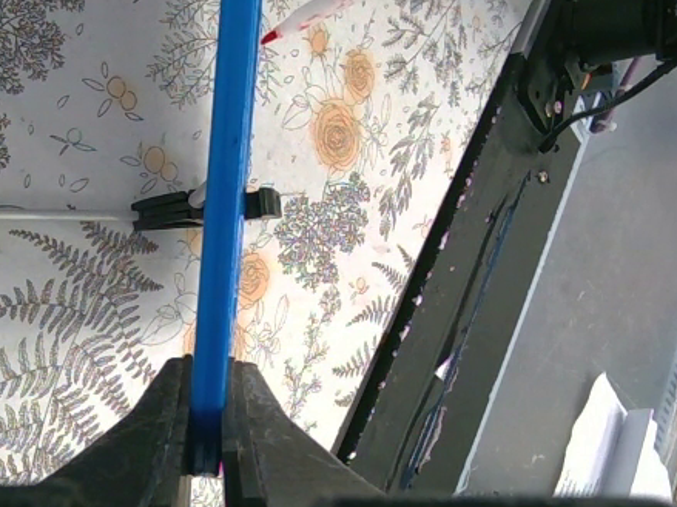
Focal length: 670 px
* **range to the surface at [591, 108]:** 64 cm
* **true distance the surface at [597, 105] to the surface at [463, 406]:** 32 cm
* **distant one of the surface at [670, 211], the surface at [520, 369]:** The surface at [670, 211]
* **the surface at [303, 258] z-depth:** 38 cm
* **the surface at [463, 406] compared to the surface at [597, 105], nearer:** The surface at [463, 406]
